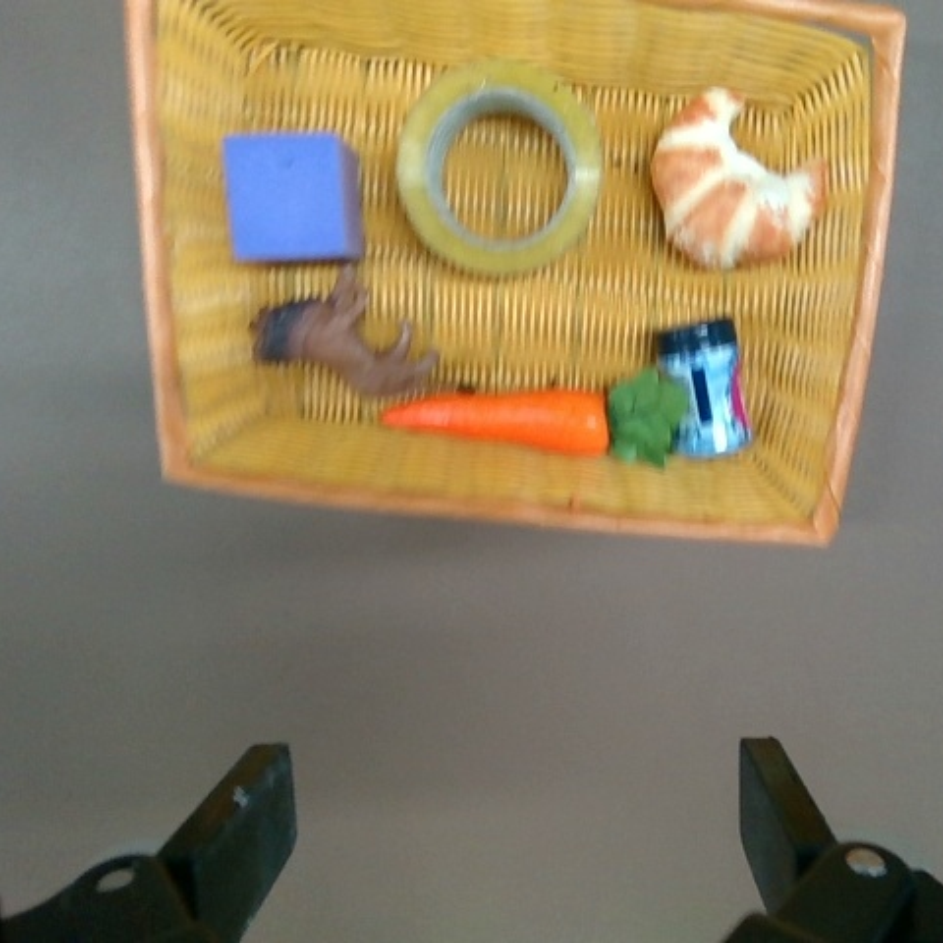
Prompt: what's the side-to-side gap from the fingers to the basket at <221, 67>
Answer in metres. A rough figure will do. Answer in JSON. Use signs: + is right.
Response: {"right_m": -0.18}

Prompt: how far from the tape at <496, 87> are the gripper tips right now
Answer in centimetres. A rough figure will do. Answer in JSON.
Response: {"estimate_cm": 35}

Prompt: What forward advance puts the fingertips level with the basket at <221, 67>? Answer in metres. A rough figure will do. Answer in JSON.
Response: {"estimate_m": 0.29}

